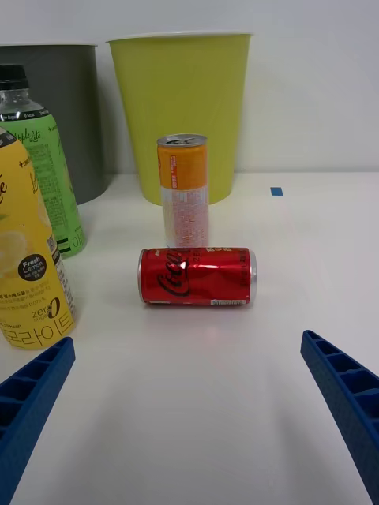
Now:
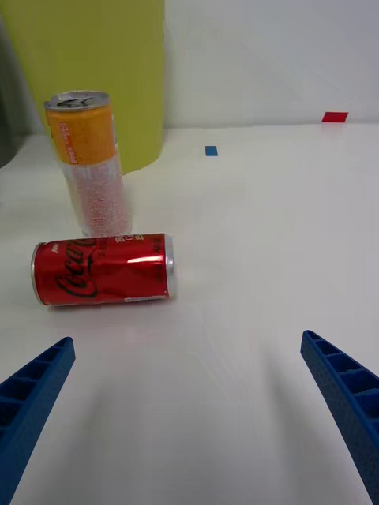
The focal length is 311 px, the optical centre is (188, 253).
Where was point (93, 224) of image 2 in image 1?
[182, 241]
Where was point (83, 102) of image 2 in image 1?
[186, 142]
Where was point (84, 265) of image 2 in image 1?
[182, 267]
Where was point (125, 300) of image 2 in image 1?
[211, 302]
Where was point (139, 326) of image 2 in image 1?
[222, 326]
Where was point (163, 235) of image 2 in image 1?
[247, 249]
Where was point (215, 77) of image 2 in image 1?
[281, 128]
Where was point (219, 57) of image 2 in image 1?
[286, 111]
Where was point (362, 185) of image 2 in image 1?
out of view
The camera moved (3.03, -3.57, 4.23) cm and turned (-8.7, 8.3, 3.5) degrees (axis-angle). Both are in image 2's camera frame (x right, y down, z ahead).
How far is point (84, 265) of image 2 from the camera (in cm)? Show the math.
Same point in image 1: (182, 267)
Lens distortion: small
Corrected for the turn = (182, 267) rotated by (8.7, -8.3, -3.5) degrees = (136, 221)
Parallax in x = 136 - 84 = 52 px
Pixels from centre = 136 - 188 = -52 px
Depth = (focal length * move right - pixels from centre * move ahead) / parallax = (311 * 3.03 - (-52) * 4.23) / 52 = (942.33 - (-219.96)) / 52 = 1162.29 / 52 = 22.4 cm
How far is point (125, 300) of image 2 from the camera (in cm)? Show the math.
Same point in image 1: (211, 302)
Lens distortion: small
Corrected for the turn = (211, 302) rotated by (8.7, -8.3, -3.5) degrees = (167, 254)
Parallax in y = 254 - 300 = -46 px
Pixels from centre = 254 - 253 = 1 px
Depth = (focal length * move down - pixels from centre * move ahead) / parallax = (311 * (-3.57) - 1 * 4.23) / (-46) = (-1110.27 - 4.23) / (-46) = -1114.5 / (-46) = 24.2 cm
